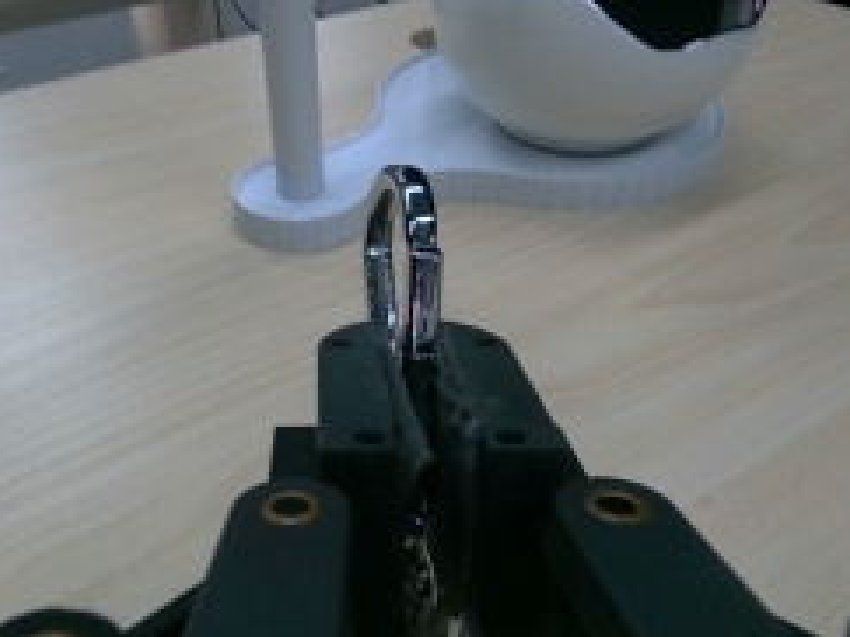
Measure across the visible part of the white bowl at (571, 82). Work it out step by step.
Physical span ≈ 12.4 cm
Edge pixels: (435, 27), (753, 48)
Apparent span = √((753 − 435)² + (48 − 27)²) = 319 px
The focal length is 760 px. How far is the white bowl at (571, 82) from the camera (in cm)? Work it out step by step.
Distance from the camera = focal length × physical span ÷ apparent span = 760 × 12.4 ÷ 319 = 29.5 cm
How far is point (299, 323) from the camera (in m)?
0.27
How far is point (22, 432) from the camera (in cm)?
23.7
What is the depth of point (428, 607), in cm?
8.8
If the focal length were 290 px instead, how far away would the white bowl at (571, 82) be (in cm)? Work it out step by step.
Distance from the camera = focal length × physical span ÷ apparent span = 290 × 12.4 ÷ 319 = 11.3 cm
